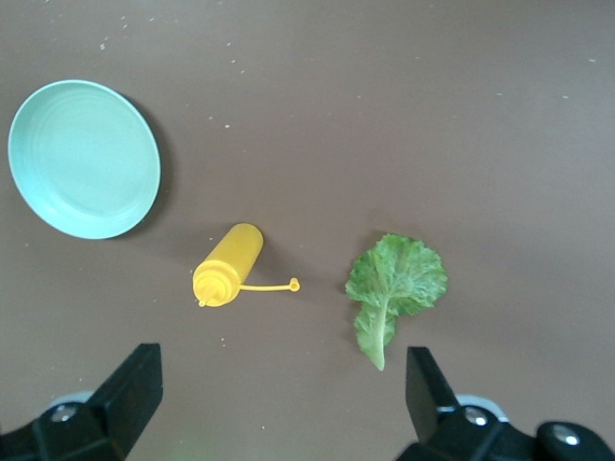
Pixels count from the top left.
**Question:** To avoid crossing, the arm entering from the image's right edge should take which object, the yellow squeeze bottle near x=220, y=277 or the lettuce leaf?
(A) the yellow squeeze bottle (B) the lettuce leaf
**Answer:** B

**Question:** For someone behind the camera facing the same way, is the mint-green plate near x=83, y=154 on their left-hand side?
(A) yes (B) no
**Answer:** A

**Question:** False or true: from the camera, it is false that the yellow squeeze bottle near x=220, y=277 is left of the lettuce leaf?
(A) false (B) true
**Answer:** A

